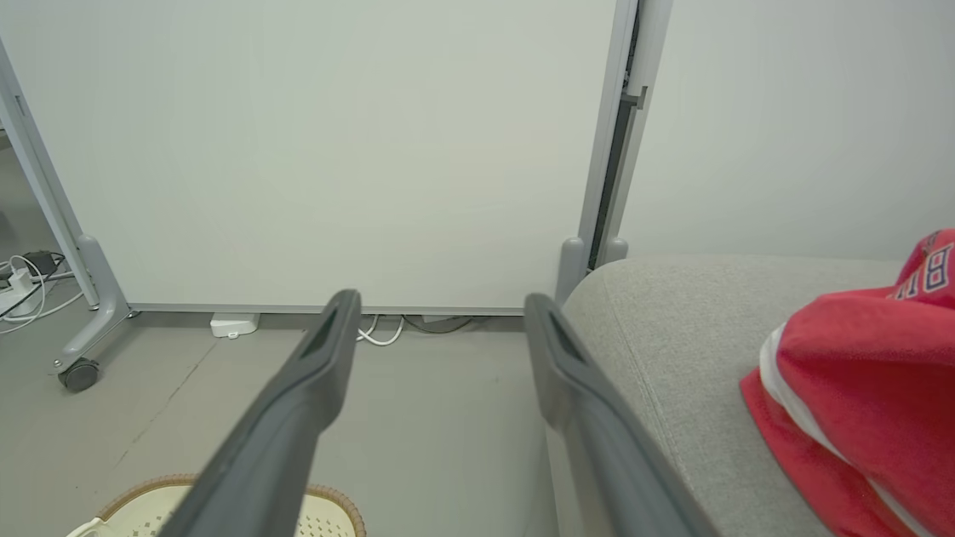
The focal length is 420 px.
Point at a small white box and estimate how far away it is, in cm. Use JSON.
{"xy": [231, 325], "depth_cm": 90.2}
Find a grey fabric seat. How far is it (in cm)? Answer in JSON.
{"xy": [674, 317], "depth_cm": 37.5}
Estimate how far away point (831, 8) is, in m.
0.545
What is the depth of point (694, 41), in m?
0.582
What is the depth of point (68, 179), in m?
0.738
